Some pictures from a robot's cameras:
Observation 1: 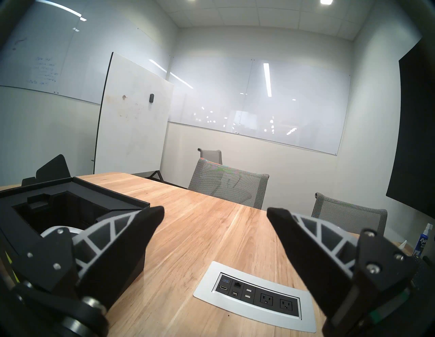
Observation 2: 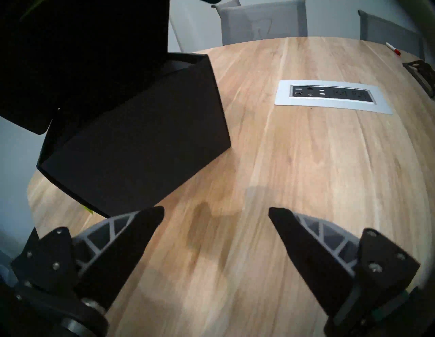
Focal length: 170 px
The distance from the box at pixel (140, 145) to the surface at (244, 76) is 41cm.
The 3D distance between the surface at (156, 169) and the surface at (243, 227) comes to 14cm.
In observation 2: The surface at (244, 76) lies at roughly 48cm from the camera.
